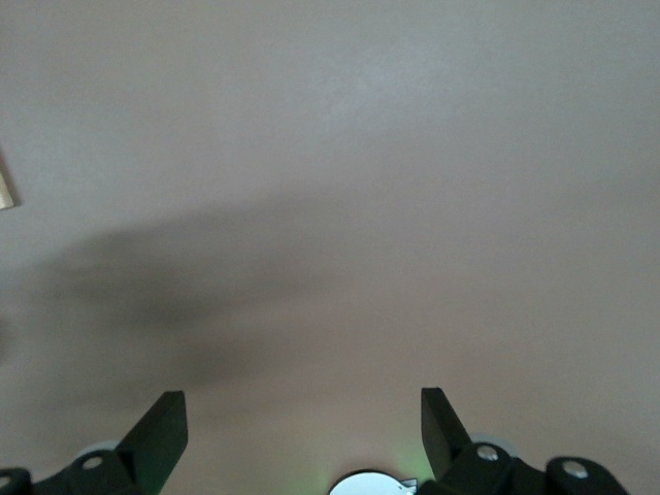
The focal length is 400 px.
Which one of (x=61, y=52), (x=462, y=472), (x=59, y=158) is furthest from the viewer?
(x=59, y=158)

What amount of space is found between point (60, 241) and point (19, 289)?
0.102 m

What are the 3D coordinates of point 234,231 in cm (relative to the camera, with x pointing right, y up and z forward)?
(-13.9, 2.5, 56.7)

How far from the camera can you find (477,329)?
2.030 feet

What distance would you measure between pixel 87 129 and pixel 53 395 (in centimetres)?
42.2

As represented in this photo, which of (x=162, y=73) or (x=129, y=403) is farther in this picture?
(x=129, y=403)

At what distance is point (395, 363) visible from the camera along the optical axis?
2.067 ft

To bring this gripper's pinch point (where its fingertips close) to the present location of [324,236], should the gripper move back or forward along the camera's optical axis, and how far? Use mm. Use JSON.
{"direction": "forward", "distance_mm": 409}

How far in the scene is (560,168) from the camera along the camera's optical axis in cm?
55.6

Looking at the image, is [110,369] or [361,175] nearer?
[361,175]

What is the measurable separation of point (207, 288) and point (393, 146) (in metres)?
0.334

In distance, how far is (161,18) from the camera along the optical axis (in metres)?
0.492

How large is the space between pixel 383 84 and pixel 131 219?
0.391 metres

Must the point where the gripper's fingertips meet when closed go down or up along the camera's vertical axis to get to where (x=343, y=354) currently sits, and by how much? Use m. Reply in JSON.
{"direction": "down", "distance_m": 0.104}

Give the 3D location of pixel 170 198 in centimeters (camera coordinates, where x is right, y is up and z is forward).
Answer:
(-22.4, 7.0, 55.2)

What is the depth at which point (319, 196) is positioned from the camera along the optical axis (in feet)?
1.829

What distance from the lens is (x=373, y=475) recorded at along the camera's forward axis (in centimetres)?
67.6

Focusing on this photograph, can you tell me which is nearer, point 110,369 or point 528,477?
point 528,477

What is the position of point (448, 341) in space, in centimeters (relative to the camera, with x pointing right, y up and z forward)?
(18.1, -14.5, 62.3)

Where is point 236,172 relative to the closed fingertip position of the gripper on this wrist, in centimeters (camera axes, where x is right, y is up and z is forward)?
(-12.0, 16.4, 38.2)

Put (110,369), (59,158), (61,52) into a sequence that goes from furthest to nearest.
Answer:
1. (110,369)
2. (59,158)
3. (61,52)

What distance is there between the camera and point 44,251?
566 mm

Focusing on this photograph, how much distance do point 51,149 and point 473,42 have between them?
57.4 cm

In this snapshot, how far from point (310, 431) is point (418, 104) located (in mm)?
533

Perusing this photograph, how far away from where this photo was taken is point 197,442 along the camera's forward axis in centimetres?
66.0

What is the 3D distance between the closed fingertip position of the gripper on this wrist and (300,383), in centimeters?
49.7

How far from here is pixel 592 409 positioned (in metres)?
0.664
